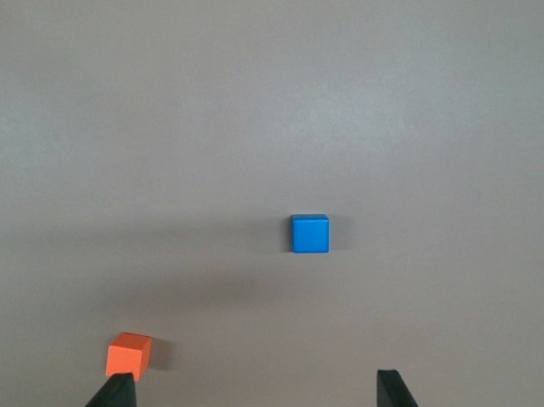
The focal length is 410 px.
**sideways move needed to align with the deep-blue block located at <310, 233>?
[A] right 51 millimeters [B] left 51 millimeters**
[A] right 51 millimeters

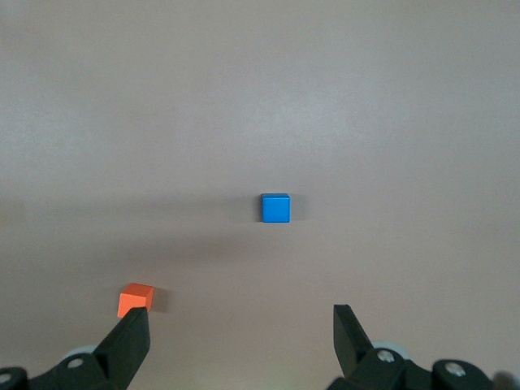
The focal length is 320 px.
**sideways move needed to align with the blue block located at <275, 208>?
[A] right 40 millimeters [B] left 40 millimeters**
[A] right 40 millimeters

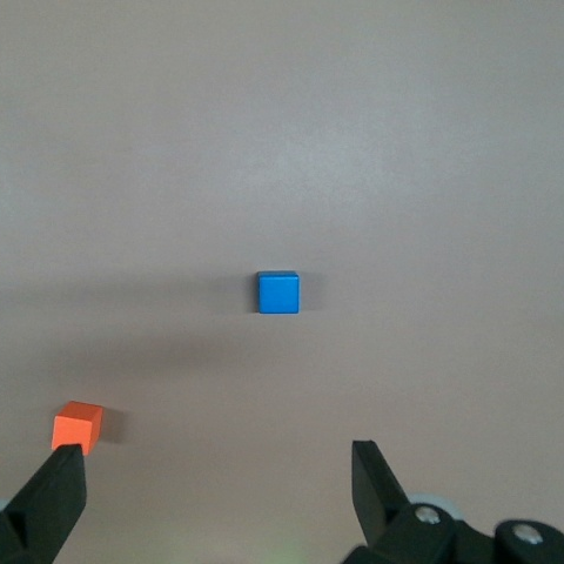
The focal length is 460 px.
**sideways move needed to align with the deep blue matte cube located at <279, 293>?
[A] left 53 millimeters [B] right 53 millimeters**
[B] right 53 millimeters

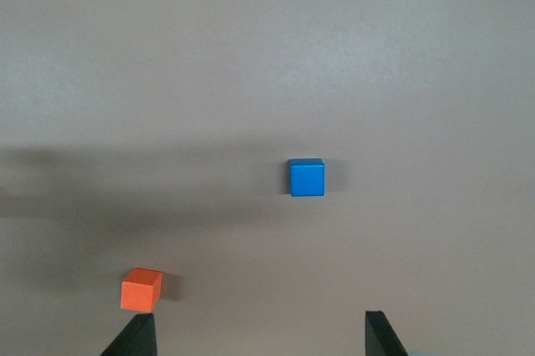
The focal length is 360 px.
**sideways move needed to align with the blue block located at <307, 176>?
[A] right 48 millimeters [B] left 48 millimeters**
[A] right 48 millimeters

